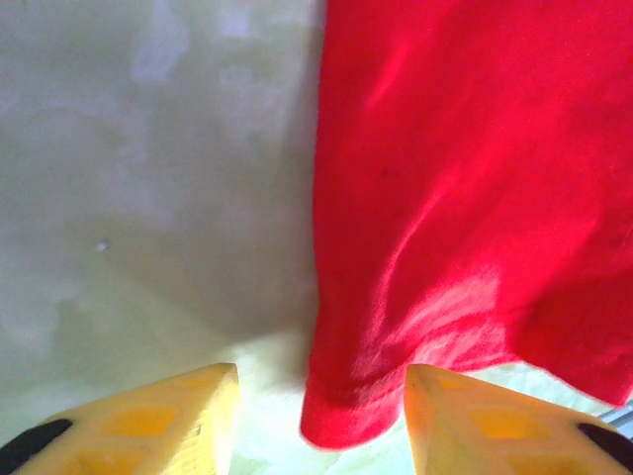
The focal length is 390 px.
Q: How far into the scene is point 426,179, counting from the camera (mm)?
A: Roughly 95 millimeters
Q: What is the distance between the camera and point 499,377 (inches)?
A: Roughly 6.1 inches
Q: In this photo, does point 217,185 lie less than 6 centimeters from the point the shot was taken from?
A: No
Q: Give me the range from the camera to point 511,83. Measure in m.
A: Roughly 0.100 meters
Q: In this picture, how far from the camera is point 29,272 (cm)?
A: Roughly 7.4 centimeters
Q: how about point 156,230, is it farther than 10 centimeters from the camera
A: No
